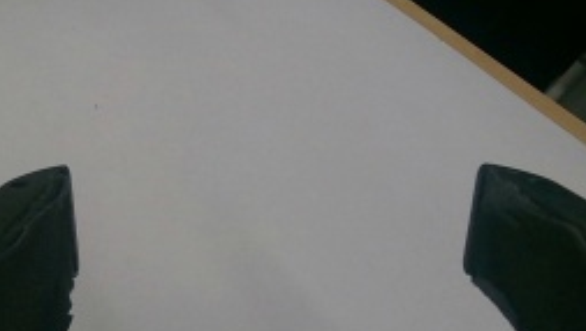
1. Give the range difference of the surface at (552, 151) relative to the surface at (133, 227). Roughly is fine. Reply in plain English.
Close to 189 mm.
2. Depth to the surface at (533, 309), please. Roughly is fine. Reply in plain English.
85 mm or so.
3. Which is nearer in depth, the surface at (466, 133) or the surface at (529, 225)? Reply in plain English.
It looks like the surface at (529, 225) is nearer.
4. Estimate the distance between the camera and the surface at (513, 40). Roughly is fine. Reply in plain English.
About 1643 mm.
